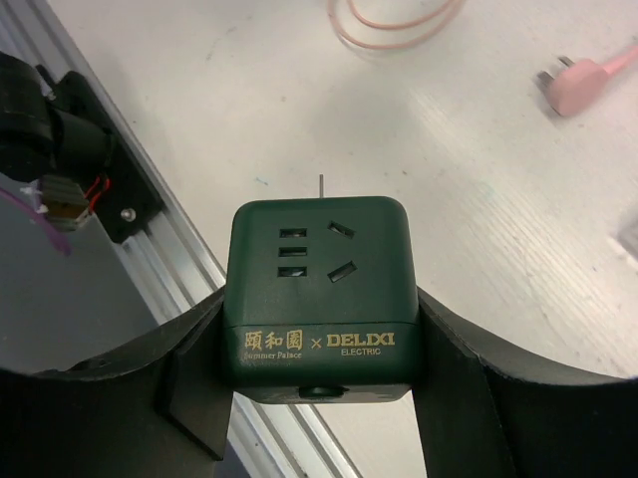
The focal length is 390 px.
Question: Could you estimate how far the surface at (131, 362) is from the camera (m)? Just the number.
Answer: 0.074

Question: Could you estimate how far the surface at (209, 17) is from the camera (m)? Just the number.
Answer: 0.391

Question: Could you estimate how far the surface at (603, 322) is from the camera (m)? Just the number.
Answer: 0.282

Question: Could you estimate how far the surface at (273, 274) is from the camera (m)? Just the number.
Answer: 0.117

Question: Could you estimate how far the surface at (454, 459) is from the camera (m)? Just the number.
Answer: 0.089

Question: Could you estimate how far the surface at (281, 15) is from the camera (m)? Just the number.
Answer: 0.367

